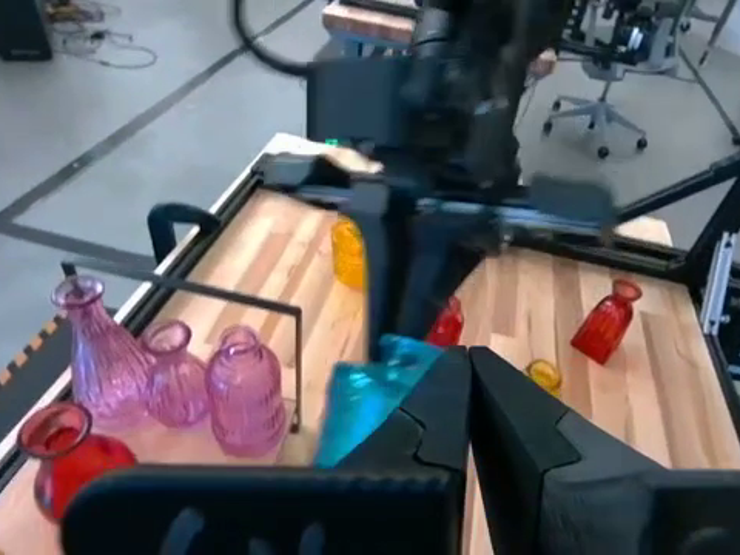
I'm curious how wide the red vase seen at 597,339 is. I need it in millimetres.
45mm
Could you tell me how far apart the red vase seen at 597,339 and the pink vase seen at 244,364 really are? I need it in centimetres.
44.2cm
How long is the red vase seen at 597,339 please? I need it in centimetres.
11.4cm
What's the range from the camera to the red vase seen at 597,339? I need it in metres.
0.643m
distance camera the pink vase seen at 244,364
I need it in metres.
0.389m
